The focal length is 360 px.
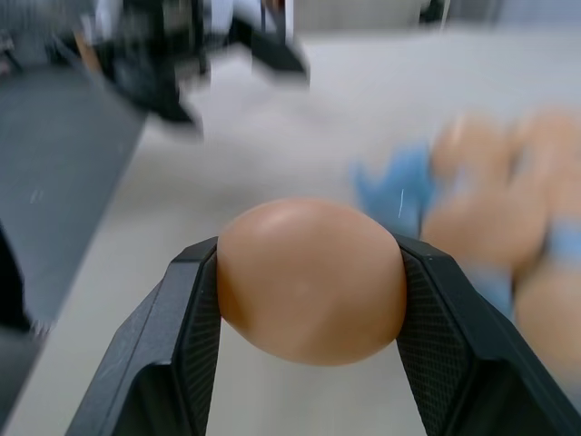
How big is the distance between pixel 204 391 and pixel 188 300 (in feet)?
0.068

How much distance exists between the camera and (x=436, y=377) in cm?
6.7

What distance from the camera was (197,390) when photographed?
6.7 cm

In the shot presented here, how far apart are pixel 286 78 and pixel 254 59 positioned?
2.6 centimetres

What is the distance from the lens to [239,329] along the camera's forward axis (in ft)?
0.268

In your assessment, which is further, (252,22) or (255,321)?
(252,22)

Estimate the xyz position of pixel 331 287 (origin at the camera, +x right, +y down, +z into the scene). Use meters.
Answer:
(0.010, 0.015, 0.075)

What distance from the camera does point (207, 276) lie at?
0.077 m

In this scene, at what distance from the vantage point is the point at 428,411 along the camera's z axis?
71 mm

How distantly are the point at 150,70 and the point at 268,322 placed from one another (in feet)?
0.553

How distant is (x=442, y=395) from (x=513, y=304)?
0.297ft

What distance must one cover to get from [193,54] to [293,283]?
0.196 meters

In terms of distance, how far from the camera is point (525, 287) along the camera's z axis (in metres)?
0.135

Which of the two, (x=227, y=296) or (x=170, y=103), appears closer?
(x=227, y=296)

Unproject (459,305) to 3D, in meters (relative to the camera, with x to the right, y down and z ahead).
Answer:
(0.031, 0.016, 0.064)

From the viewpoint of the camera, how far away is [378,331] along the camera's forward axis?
7.5cm

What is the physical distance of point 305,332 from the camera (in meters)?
0.074

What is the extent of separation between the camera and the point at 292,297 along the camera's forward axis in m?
0.075

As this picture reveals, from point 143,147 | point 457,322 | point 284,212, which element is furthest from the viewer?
point 143,147

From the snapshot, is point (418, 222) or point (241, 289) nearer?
point (241, 289)

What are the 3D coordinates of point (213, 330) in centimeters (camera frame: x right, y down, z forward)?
(-1.6, 2.5, 8.0)

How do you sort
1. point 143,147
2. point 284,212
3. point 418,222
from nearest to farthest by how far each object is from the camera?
point 284,212 < point 418,222 < point 143,147
